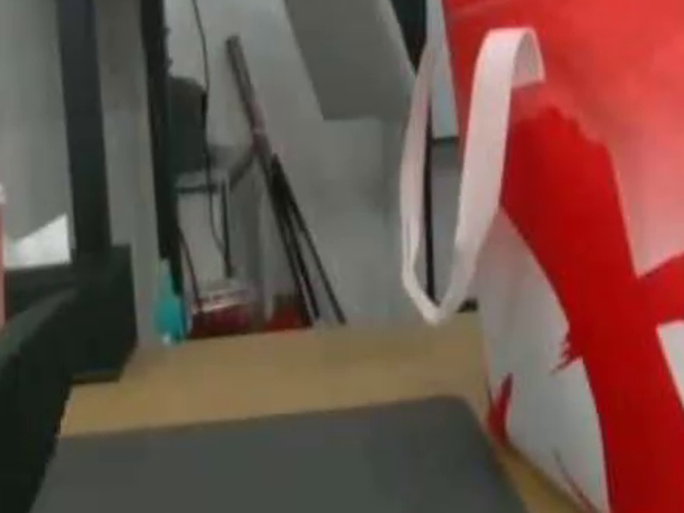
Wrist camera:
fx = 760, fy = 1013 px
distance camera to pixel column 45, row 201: 1039 mm
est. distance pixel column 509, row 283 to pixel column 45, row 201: 774 mm
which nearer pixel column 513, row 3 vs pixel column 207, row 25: Pixel column 513, row 3
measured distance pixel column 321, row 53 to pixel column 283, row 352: 1270 mm
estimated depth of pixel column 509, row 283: 465 mm
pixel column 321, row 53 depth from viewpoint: 2024 mm
